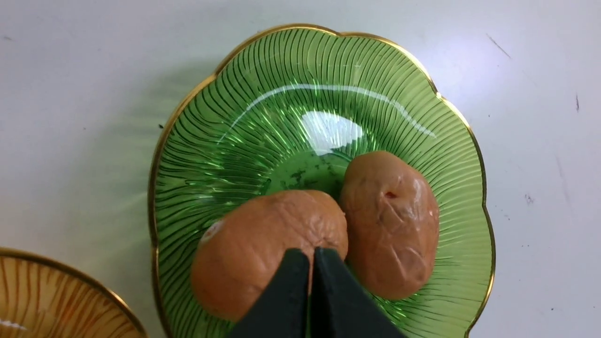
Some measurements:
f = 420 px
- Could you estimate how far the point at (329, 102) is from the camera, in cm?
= 30.7
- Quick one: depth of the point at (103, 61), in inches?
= 9.5
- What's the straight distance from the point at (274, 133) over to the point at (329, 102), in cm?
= 5.0
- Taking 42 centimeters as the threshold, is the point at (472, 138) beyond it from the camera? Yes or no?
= no
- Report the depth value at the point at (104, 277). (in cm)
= 22.6
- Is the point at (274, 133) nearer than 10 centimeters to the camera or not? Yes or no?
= no
